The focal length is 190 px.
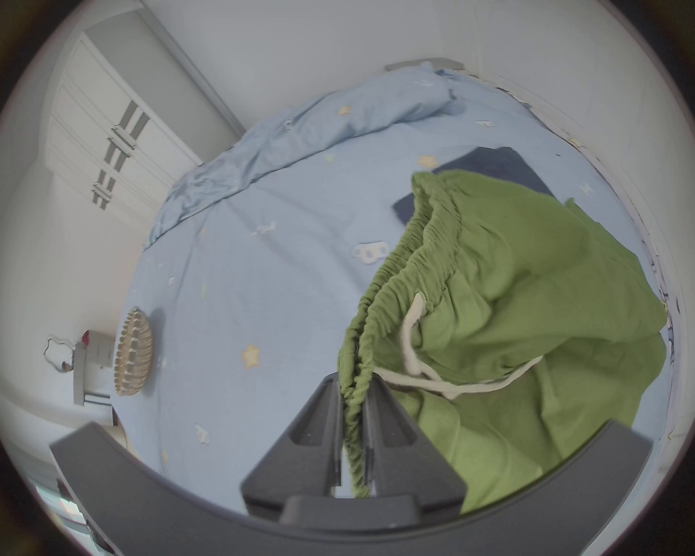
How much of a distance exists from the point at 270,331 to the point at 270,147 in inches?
19.33

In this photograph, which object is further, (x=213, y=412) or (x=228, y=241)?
(x=228, y=241)

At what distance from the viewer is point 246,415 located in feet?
0.698

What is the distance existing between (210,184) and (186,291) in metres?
0.395

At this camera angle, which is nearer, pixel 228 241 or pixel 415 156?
pixel 415 156

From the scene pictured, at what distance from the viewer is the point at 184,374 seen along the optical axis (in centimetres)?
28.4

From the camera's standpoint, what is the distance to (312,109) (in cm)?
43.3

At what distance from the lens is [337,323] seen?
0.226 m

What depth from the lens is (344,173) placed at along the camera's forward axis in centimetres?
34.3

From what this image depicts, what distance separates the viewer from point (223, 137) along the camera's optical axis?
1014 mm

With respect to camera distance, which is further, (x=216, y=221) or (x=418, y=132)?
(x=216, y=221)

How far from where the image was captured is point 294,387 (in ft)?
0.690

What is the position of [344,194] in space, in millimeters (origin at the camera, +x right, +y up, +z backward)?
(-3, 147, -314)

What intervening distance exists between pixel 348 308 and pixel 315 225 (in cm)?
15.6

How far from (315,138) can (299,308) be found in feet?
1.385

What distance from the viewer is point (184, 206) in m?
0.592

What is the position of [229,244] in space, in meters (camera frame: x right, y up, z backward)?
(-0.268, 0.077, -0.383)

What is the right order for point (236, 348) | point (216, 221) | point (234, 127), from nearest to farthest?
point (236, 348) < point (216, 221) < point (234, 127)

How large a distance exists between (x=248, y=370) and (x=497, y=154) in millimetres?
514

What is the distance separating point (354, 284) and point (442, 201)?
0.140 metres

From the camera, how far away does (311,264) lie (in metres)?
0.276

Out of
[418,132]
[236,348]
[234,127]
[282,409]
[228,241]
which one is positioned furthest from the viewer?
[234,127]

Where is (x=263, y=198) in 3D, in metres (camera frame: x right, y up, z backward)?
(-0.200, 0.191, -0.408)
